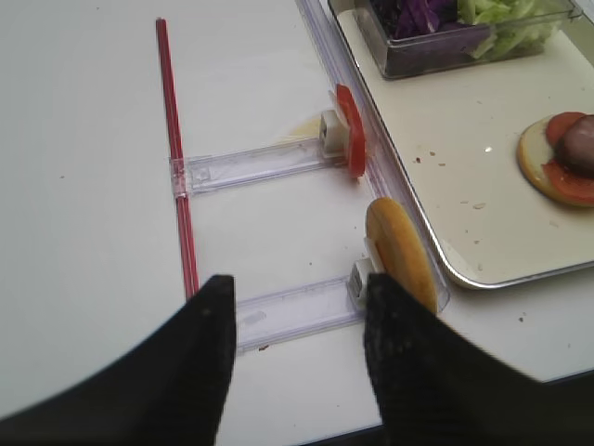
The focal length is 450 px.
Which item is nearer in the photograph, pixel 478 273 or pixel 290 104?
pixel 478 273

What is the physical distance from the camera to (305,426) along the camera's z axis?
29.2cm

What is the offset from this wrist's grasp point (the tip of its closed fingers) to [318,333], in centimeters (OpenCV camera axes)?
(1.4, 6.5, 20.2)

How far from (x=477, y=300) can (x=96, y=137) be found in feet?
1.167

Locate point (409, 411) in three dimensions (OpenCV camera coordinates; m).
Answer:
(0.020, 0.038, 0.082)

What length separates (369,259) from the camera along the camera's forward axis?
307 millimetres

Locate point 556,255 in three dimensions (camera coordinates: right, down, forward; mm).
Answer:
(198, 42, 352)

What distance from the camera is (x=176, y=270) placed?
351mm

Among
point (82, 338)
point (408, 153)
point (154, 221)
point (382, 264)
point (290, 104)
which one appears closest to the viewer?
point (382, 264)

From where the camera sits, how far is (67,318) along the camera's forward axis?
0.333 metres

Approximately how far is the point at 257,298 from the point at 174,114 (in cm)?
20.5

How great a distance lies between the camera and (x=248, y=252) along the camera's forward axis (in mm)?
358

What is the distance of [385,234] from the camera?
0.280m

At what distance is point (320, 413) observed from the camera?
0.296 metres

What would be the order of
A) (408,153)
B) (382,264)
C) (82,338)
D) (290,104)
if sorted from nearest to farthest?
(382,264) → (82,338) → (408,153) → (290,104)

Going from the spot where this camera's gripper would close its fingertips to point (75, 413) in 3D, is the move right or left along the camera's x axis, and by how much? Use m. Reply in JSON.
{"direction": "left", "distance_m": 0.030}

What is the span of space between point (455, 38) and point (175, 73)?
278mm

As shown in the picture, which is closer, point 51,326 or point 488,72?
point 51,326

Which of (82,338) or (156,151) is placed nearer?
(82,338)

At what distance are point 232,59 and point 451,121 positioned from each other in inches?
9.12

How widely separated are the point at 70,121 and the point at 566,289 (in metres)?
0.449

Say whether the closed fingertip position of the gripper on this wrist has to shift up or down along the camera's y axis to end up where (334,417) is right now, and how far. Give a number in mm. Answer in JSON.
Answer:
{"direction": "down", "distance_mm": 111}

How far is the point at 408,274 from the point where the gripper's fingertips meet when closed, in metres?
0.147

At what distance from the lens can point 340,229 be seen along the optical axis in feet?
1.208

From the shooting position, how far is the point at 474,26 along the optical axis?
43.3 centimetres

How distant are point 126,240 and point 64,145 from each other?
12.5 cm

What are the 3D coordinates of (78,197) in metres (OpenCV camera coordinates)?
(-0.187, -0.004, 0.389)
